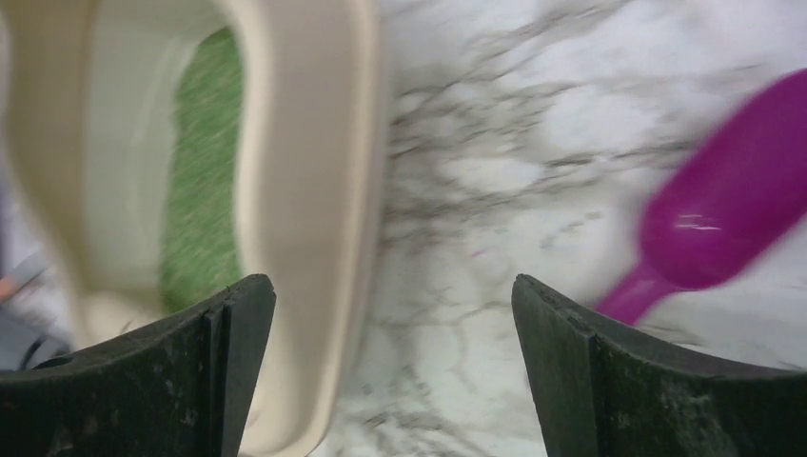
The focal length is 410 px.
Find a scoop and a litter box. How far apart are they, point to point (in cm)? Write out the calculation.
Scoop: pixel (730, 204), depth ~ 20.9 cm
Litter box: pixel (281, 197), depth ~ 21.9 cm
Gap across the image ~ 23.2 cm
Depth gap = 21.9 - 20.9 = 1.0 cm
Total distance = sqrt(gap across the image**2 + depth gap**2) = sqrt(23.2**2 + 1.0**2) = 23.2 cm
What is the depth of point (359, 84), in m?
0.234
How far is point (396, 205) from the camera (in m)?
0.330
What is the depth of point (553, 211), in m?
0.282
